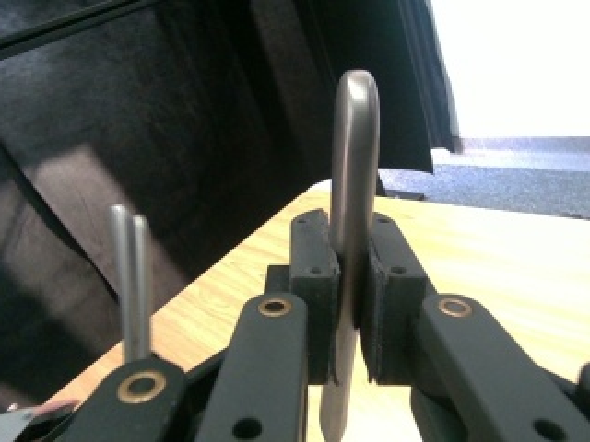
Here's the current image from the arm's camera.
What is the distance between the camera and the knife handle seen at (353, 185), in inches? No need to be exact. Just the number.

3

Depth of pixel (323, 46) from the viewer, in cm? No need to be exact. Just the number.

143

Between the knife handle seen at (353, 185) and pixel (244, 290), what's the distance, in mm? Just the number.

468

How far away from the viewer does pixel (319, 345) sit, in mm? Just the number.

81

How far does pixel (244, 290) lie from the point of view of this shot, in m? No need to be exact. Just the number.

0.53

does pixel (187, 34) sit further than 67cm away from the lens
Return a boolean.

true

